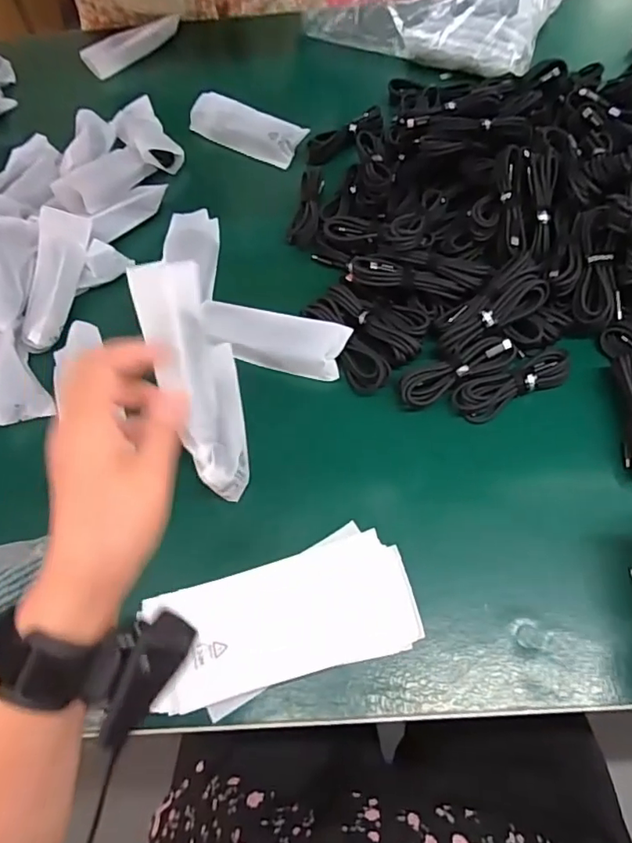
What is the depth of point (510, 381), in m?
0.471
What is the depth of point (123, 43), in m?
0.760
